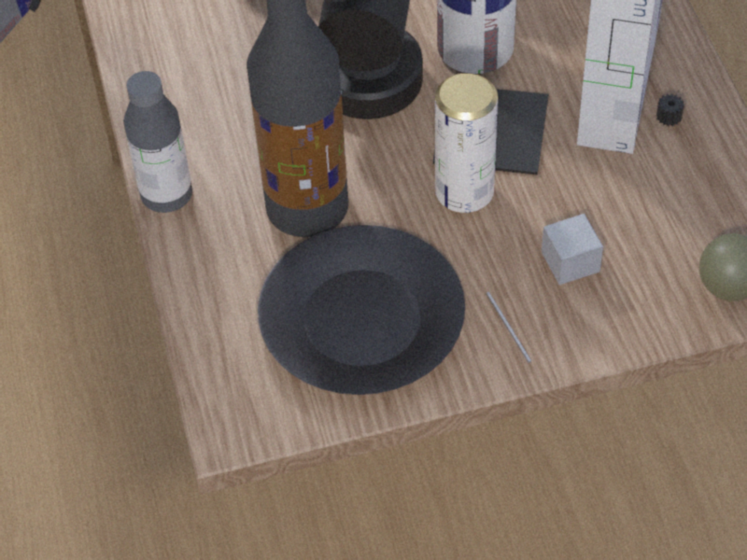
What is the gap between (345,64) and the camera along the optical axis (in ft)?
5.065

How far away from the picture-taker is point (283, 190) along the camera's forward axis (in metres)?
1.464

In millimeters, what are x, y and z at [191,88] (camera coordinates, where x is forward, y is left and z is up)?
(1623, 175, 185)

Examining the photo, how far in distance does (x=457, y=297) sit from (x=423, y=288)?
0.113 feet

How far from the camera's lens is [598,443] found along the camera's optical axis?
224.8cm

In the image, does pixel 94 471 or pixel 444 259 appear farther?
pixel 94 471

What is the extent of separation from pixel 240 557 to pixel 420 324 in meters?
0.815

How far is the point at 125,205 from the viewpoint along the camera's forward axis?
2.515 meters

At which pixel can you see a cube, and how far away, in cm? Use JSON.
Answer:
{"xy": [571, 248], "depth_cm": 144.7}

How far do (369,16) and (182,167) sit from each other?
0.699ft

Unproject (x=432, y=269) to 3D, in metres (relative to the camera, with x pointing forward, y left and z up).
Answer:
(1.469, -0.052, 0.009)

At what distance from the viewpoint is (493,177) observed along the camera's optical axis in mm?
1506

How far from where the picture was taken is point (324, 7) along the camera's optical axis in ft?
4.965

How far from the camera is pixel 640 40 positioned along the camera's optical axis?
143.9 cm

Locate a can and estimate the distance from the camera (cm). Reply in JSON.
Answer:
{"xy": [465, 142], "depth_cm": 143.9}

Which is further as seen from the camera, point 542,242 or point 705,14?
point 705,14

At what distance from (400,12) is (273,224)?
0.221 meters

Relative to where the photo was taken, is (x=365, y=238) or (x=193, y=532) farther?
(x=193, y=532)

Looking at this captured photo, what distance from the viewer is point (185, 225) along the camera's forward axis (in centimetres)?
152.5
